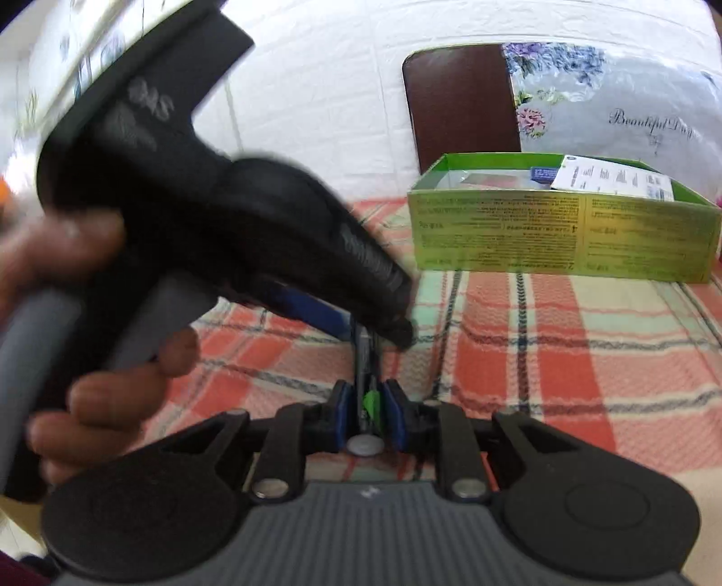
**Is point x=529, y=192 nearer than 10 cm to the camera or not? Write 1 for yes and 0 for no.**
0

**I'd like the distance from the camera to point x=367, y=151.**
Somewhere near 54.0 cm.

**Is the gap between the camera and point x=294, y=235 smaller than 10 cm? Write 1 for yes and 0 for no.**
1

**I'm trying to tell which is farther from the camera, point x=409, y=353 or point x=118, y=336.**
I'd go with point x=409, y=353.

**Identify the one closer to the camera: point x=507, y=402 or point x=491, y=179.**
Looks like point x=507, y=402.

